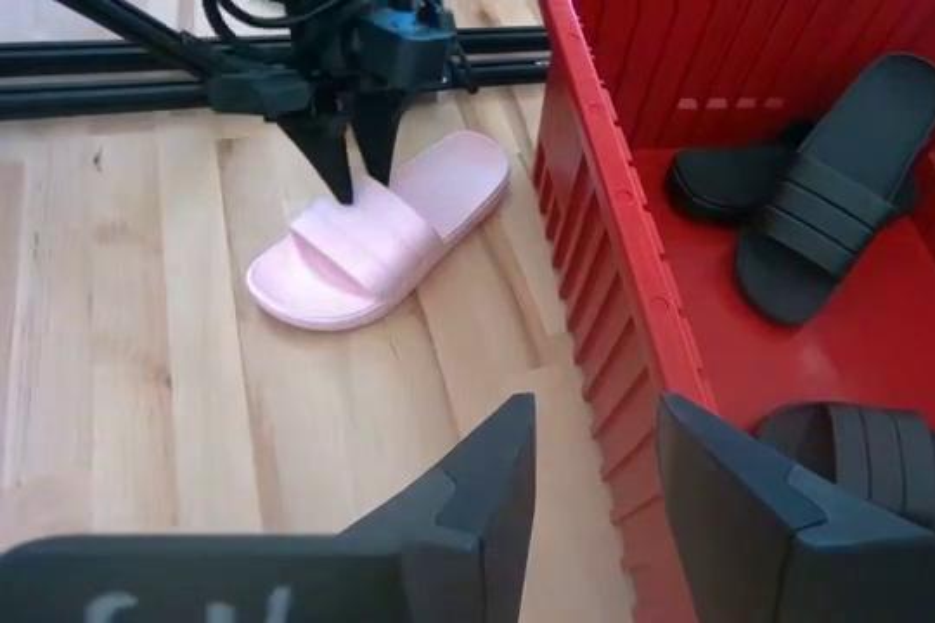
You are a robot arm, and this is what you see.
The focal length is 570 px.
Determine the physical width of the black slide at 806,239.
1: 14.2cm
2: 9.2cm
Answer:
2
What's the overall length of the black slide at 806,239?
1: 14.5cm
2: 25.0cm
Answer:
2
